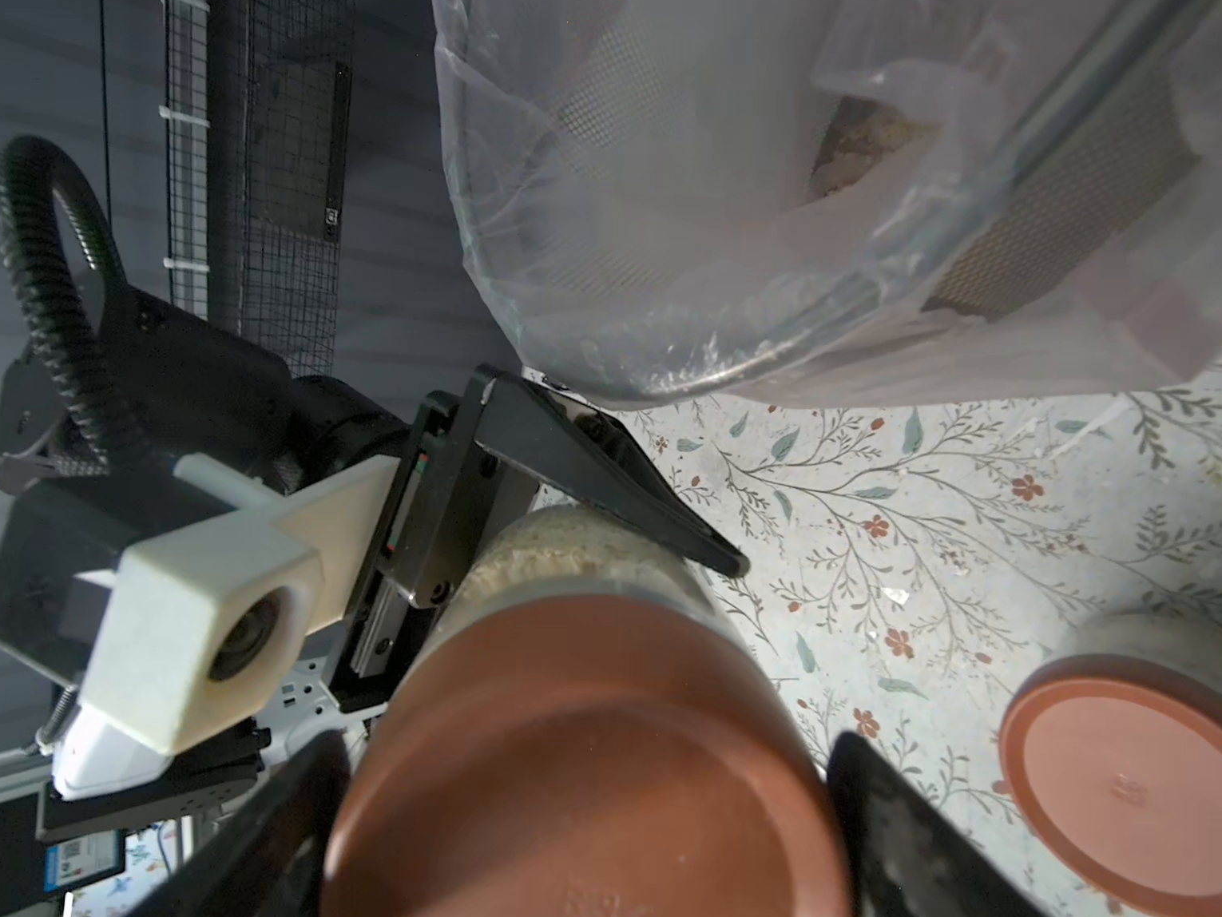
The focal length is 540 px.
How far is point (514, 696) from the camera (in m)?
0.072
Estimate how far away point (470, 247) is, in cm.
23.1
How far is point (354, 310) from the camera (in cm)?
64.3
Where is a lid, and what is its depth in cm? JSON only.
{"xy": [1158, 791], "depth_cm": 19.4}
